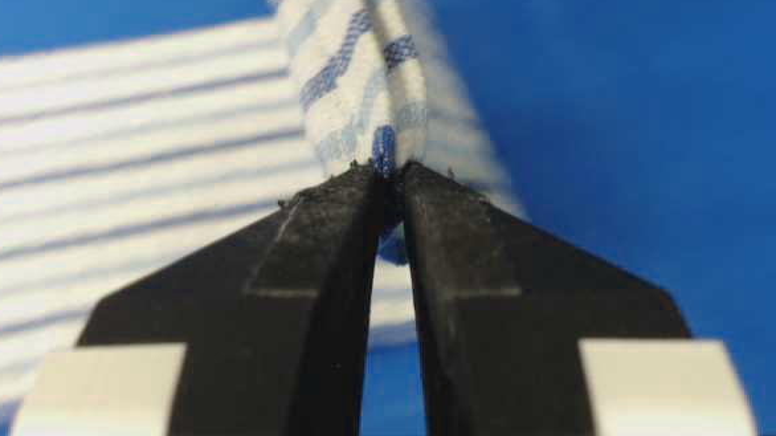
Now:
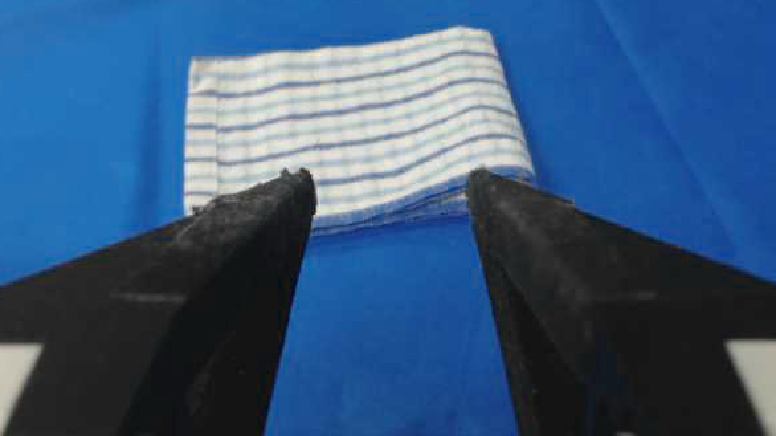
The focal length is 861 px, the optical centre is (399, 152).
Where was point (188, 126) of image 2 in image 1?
out of view
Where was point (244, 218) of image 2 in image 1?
on the gripper
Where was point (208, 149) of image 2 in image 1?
out of view
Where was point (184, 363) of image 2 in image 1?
on the gripper
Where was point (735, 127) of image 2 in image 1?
[669, 198]
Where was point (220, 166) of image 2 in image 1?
out of view
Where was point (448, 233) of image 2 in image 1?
hidden
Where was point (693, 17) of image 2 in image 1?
out of view
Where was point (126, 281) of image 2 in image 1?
on the gripper
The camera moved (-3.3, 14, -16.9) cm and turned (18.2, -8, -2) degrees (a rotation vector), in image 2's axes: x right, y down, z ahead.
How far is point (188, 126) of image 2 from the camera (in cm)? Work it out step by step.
Match in image 1: out of view, so can't triangulate
Depth by eye ≈ 49.0 cm
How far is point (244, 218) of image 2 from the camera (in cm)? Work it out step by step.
Match in image 1: it moves with the camera, so can't triangulate
Depth by eye ≈ 12.0 cm
